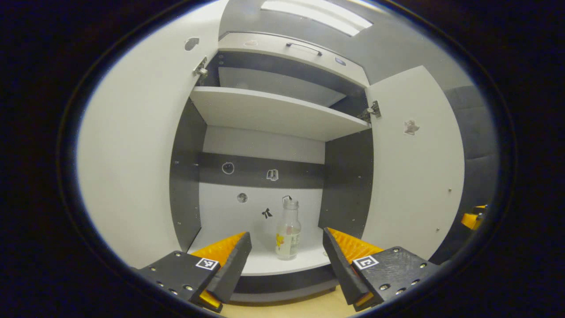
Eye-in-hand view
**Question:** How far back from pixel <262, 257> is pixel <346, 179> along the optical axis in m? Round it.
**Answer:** 0.15 metres

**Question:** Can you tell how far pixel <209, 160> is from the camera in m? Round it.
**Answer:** 0.47 metres

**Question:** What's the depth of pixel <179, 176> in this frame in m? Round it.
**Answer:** 0.27 metres

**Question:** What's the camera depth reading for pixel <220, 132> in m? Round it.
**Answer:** 0.49 metres

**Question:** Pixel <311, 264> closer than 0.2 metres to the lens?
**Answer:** no

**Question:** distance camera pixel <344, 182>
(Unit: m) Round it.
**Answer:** 0.47 metres

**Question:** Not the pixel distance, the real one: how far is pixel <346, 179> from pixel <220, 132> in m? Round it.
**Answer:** 0.50 metres

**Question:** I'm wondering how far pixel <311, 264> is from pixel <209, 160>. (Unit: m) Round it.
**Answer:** 0.51 metres

